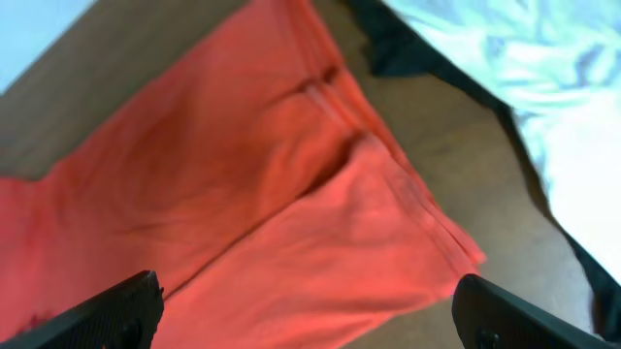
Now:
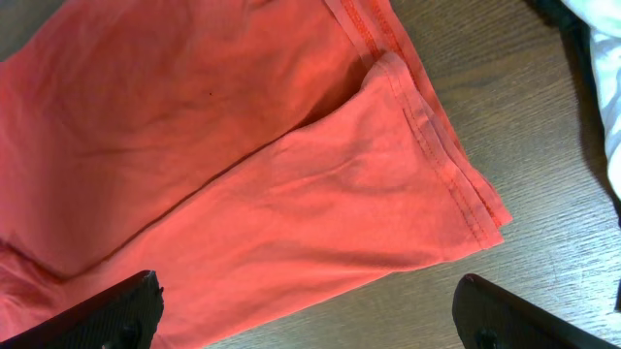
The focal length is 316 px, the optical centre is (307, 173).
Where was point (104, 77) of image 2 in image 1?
[142, 166]
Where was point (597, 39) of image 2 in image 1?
[519, 114]
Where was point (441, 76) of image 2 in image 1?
[411, 147]
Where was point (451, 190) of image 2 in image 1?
[432, 237]
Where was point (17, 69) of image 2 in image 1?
[71, 165]
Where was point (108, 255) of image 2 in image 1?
hidden
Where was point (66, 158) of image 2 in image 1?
[105, 236]
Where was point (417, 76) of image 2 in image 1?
[393, 149]
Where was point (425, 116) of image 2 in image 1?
[402, 179]
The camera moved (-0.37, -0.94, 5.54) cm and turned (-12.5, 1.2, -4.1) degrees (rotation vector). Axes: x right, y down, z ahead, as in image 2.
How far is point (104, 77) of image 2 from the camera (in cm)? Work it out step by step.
Match in image 1: (142, 166)
Lens distortion: small
Corrected for the turn = (142, 166) rotated by (12.5, -1.2, 4.1) degrees = (131, 82)
Shift in x = 131 - 104 = 27 px
Pixels from centre = 131 - 307 = -176 px
Depth = (focal length × move right - pixels from centre × move ahead) / shift = (316 × (-0.37) - (-176) × 5.54) / 27 = (-116.92 - (-975.04)) / 27 = 858.12 / 27 = 31.8 cm
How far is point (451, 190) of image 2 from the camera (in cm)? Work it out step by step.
Match in image 1: (432, 237)
Lens distortion: small
Corrected for the turn = (432, 237) rotated by (12.5, -1.2, 4.1) degrees = (419, 175)
Shift in x = 419 - 451 = -32 px
Pixels from centre = 419 - 307 = 112 px
Depth = (focal length × move right - pixels from centre × move ahead) / shift = (316 × (-0.37) - 112 × 5.54) / (-32) = (-116.92 - 620.48) / (-32) = -737.4 / (-32) = 23.0 cm
